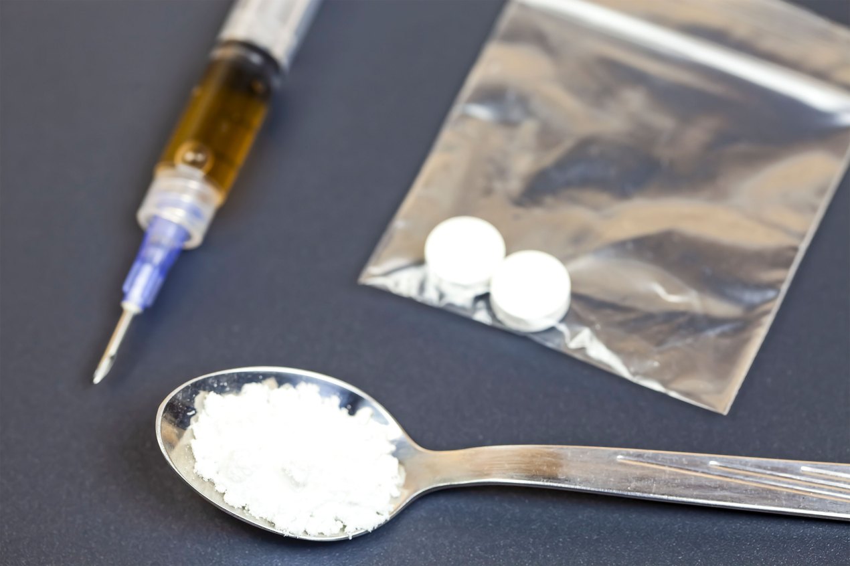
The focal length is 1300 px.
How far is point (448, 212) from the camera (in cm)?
15.9
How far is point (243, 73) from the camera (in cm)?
16.5
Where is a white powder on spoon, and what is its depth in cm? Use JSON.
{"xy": [296, 458], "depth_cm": 13.4}
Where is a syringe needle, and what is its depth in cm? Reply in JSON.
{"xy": [113, 345], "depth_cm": 14.7}
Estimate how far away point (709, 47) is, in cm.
16.9
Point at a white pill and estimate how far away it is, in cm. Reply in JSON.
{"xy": [531, 291], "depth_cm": 14.7}
